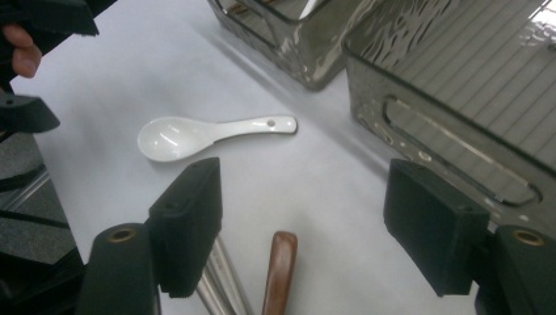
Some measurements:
The spot at 395,278 sits 7 in from the camera.
In camera coordinates, the spot at 474,113 has a depth of 8 in.
The front-to-back separation from the spot at 491,151 back to the spot at 186,91 is 6 in.
Taking depth into account, the spot at 186,91 and the spot at 55,274 are 11 in apart.
From the viewpoint of this photo, the spot at 92,206 is 10 in away.
